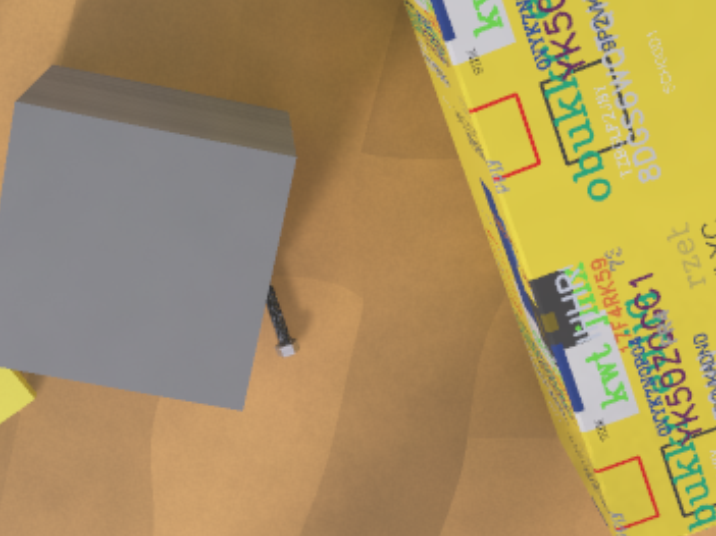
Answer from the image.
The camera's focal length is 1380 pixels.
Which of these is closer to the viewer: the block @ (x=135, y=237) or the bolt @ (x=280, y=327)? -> block
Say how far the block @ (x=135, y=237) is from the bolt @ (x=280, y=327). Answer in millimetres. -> 63
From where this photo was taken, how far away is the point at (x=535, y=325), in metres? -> 0.270
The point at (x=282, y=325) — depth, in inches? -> 12.1
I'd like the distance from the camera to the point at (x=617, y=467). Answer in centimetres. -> 26.1
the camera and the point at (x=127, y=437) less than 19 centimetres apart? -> No.
